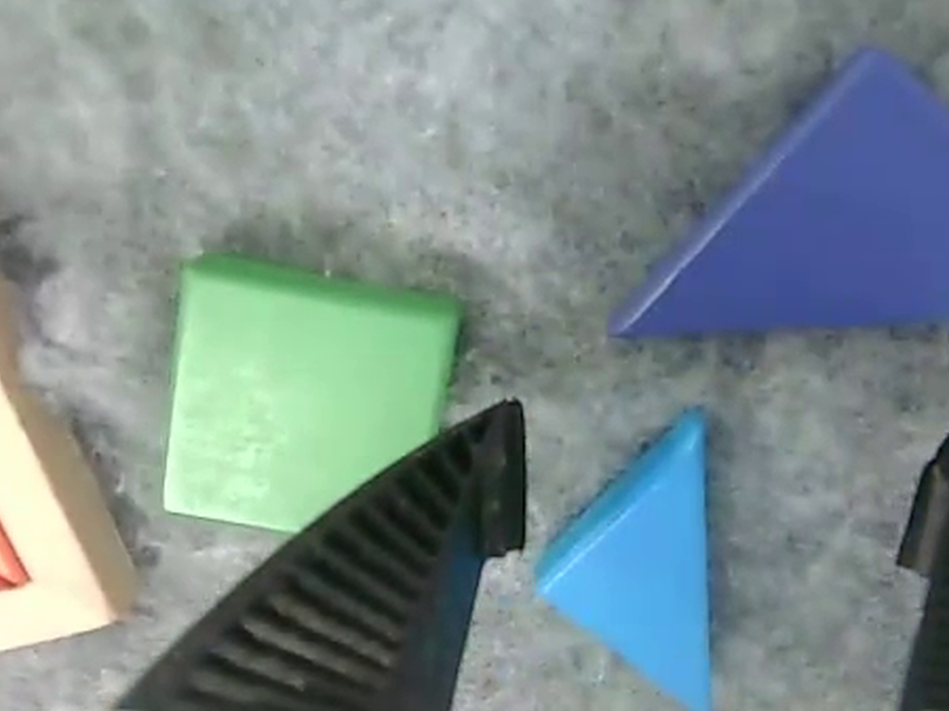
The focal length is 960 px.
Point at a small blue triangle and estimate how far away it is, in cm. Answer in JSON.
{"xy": [642, 558], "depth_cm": 13.4}
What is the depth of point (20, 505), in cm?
13.4
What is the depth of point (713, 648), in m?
0.149
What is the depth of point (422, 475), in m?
0.106
